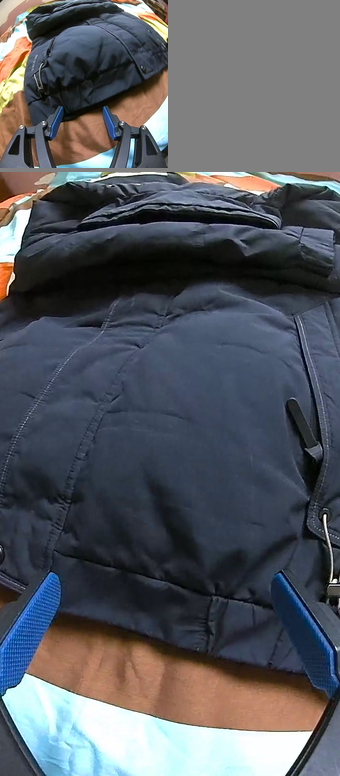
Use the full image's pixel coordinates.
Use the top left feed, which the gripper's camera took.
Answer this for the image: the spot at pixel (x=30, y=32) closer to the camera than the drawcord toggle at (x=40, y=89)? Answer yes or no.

No

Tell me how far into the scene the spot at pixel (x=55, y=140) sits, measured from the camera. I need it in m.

Approximately 0.10 m

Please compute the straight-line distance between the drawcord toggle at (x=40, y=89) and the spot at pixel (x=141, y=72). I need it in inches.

Approximately 6 in

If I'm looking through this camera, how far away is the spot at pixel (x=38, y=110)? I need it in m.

Approximately 0.11 m

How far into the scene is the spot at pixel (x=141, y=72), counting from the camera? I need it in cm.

Approximately 10 cm

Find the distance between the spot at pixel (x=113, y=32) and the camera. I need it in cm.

Approximately 13 cm

